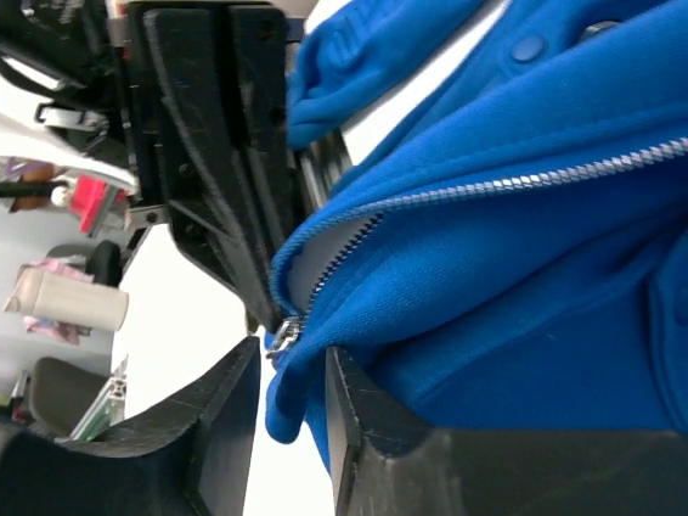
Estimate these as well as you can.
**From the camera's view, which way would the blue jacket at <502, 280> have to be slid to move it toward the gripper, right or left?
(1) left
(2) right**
1

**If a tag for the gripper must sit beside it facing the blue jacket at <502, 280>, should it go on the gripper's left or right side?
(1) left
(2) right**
2

